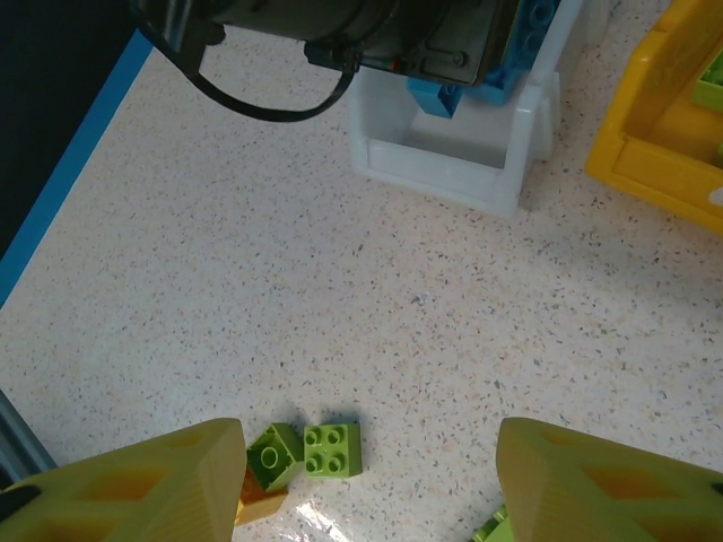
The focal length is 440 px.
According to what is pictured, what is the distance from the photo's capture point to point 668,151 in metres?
0.220

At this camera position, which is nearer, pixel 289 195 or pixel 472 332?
pixel 472 332

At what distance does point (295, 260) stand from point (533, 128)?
19.9cm

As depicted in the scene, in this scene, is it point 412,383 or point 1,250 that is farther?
point 1,250

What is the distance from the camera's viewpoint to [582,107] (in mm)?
290

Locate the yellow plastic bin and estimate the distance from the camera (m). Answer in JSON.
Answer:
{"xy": [656, 169], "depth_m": 0.224}

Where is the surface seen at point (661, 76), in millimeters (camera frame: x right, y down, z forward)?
(153, -102, 224)

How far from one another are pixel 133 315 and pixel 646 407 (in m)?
0.409

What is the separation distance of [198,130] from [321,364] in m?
0.285

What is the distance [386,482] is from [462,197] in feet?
0.603

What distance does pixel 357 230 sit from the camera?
0.336 meters

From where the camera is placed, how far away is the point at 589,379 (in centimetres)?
24.6

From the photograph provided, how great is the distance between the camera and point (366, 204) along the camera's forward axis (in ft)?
1.113

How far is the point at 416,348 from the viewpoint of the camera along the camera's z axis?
0.958ft

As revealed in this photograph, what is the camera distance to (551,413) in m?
0.249

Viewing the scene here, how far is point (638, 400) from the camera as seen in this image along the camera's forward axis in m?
0.233

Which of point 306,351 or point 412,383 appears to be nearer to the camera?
point 412,383

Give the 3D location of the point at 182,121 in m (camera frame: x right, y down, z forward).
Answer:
(-0.191, -0.163, 0.464)
